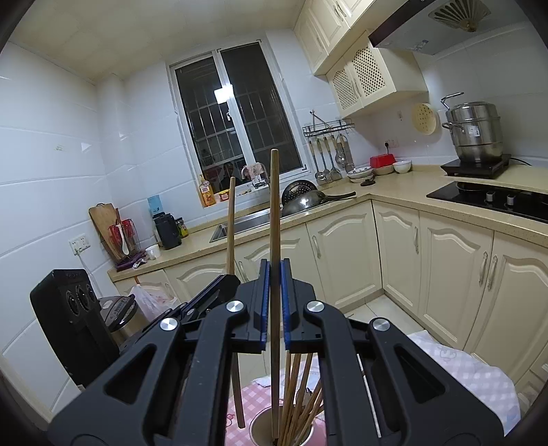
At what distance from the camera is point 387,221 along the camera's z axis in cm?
106.6

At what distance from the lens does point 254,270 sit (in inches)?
45.97

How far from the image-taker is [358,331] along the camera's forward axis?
7.2 cm

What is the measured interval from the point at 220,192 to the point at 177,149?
50.1 centimetres

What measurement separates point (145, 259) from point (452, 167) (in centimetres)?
171.4

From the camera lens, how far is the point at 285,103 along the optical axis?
1.582 m

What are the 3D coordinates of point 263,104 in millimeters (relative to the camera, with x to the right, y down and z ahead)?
(-90, -994, 1591)

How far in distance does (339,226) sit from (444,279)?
2.183 feet

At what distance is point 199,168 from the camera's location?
162.9cm

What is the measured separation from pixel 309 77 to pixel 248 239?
1.434 metres

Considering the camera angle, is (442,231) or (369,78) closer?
(442,231)

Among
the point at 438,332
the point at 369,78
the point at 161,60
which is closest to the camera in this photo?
the point at 438,332

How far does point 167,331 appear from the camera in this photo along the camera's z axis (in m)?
0.063

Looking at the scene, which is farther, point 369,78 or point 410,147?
point 410,147

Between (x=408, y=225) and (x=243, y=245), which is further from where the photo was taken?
(x=243, y=245)

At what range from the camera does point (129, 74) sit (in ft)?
4.056

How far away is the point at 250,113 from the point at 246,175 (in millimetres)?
614

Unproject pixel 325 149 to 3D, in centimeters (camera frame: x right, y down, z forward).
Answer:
(42.7, -59.7, 164.5)

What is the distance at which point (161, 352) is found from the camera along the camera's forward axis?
0.174 ft

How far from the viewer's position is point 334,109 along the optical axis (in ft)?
5.166

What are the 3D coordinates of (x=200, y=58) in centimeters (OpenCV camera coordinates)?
(-67.5, -146.8, 140.4)

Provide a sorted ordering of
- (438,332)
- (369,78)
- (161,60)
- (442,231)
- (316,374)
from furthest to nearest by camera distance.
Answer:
1. (161,60)
2. (369,78)
3. (438,332)
4. (442,231)
5. (316,374)

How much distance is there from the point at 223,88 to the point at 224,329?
1902mm
